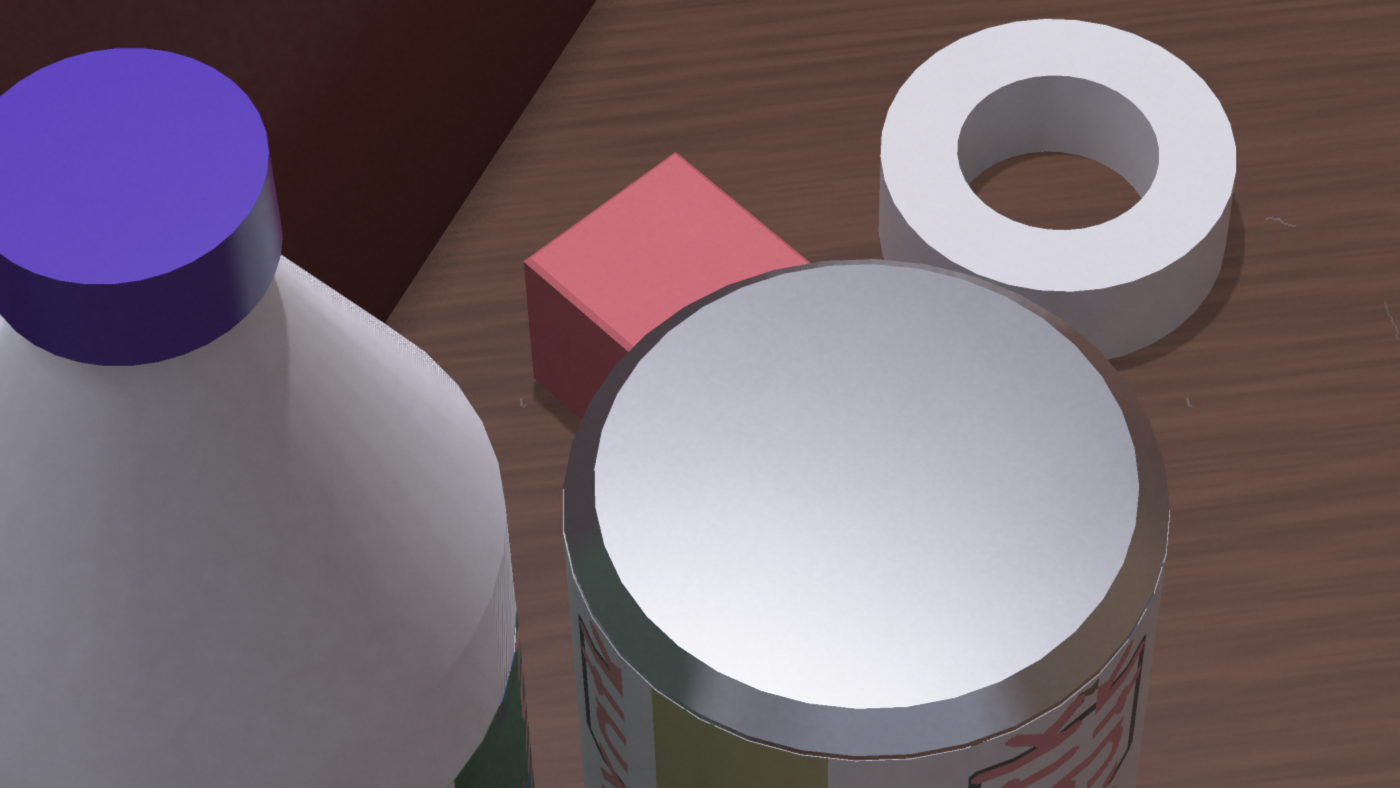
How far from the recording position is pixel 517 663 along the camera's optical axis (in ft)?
1.50

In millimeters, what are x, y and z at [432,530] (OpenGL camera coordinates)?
(-29, -15, -426)

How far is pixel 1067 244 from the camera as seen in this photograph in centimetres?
62.1

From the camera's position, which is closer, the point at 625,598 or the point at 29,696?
the point at 29,696

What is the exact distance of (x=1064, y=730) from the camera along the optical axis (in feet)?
1.56

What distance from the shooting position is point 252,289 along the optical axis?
1.289ft

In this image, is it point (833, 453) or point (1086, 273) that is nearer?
point (833, 453)

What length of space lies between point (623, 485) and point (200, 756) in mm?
84

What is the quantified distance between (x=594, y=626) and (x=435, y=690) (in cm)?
5.4

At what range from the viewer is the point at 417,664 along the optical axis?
16.73 inches

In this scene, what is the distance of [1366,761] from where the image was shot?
587mm

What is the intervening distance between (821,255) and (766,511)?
6.62 inches

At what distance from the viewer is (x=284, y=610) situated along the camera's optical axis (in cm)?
41.3

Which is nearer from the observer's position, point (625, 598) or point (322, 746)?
point (322, 746)

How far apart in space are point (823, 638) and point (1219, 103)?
19.6 centimetres

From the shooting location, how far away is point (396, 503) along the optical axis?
0.42 meters

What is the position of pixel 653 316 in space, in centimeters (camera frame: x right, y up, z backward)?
(-0.7, 1.2, -59.9)

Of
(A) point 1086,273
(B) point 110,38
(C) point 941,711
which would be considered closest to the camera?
(C) point 941,711

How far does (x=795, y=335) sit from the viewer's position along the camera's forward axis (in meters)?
0.50

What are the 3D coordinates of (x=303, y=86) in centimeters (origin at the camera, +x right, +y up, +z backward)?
(-5.7, 4.4, -57.5)

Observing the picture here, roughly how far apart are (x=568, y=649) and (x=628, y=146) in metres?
0.10

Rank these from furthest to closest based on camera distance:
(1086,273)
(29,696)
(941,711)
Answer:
(1086,273)
(941,711)
(29,696)

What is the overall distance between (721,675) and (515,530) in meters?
0.15
